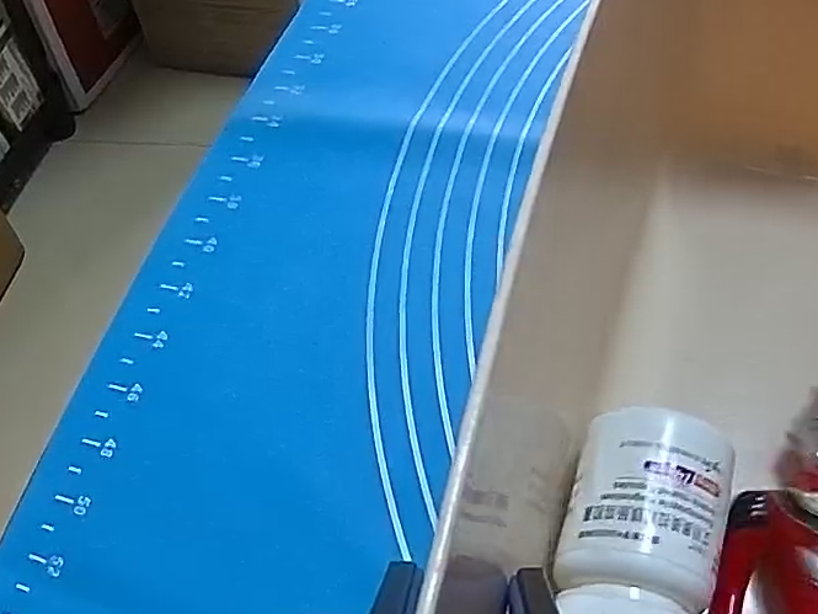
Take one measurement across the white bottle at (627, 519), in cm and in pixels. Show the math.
Physical size ~ 3.5 cm
Edges: (569, 508), (722, 538)
Size in pixels = sqrt((722 - 569)**2 + (538 - 508)**2) = 156 px
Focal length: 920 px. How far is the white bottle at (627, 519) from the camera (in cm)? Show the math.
Distance from the camera = focal length * physical size / size in pixels = 920 * 3.5 / 156 = 20.6 cm
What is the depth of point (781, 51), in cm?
25.8
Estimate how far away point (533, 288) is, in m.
0.14
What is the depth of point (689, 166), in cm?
28.4
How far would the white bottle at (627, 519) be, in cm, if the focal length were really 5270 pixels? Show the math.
Distance from the camera = focal length * physical size / size in pixels = 5270 * 3.5 / 156 = 118.2 cm
